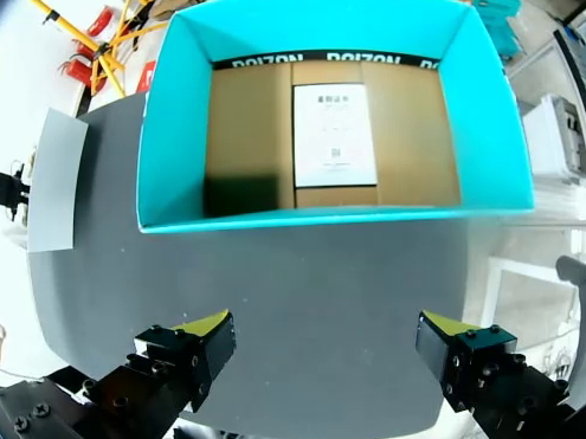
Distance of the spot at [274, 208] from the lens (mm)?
Maybe 353 mm.
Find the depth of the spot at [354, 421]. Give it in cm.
That's 33.1 cm.
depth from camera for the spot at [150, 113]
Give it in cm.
Looks like 22.4 cm.
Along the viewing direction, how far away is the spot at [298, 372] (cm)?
Maybe 34.5 cm.
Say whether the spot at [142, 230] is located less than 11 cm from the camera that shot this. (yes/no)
no
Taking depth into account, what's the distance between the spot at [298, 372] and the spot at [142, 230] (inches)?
That's roughly 12.1 in.
